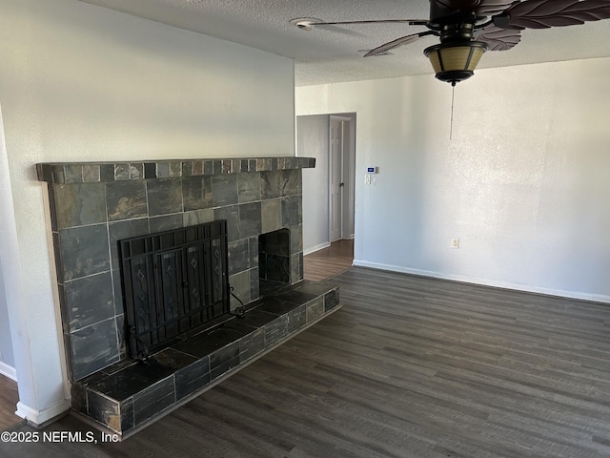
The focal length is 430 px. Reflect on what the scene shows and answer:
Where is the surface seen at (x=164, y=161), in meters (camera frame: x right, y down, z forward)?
(-0.91, -0.43, 2.78)

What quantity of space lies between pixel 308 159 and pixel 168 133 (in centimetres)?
152

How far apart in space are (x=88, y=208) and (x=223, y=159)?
1.00 metres

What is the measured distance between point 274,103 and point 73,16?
1.88 metres

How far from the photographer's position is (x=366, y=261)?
18.9ft

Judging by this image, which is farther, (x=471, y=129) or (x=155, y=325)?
(x=471, y=129)

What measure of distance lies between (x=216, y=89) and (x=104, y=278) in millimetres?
1682

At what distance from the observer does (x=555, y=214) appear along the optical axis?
14.6 ft

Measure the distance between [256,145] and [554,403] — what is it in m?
2.96

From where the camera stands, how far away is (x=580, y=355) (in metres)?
3.28

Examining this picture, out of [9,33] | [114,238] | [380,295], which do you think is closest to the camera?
[9,33]

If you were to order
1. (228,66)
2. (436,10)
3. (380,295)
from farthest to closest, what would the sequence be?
(380,295) > (228,66) > (436,10)

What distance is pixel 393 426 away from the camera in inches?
97.3

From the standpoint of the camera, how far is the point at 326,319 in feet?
13.1

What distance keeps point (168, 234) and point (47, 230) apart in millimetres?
756

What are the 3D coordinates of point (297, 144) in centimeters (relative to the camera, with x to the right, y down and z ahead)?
(-10, -123, 625)

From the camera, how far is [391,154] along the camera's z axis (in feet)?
17.5

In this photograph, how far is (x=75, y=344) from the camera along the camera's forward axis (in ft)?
8.31

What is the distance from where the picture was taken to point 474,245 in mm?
4973

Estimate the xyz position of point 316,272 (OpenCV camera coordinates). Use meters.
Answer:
(0.16, 0.57, 5.61)

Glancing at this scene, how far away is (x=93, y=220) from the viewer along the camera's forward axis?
255 centimetres

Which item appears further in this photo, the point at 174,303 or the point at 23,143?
the point at 174,303

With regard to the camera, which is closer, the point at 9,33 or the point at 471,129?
the point at 9,33
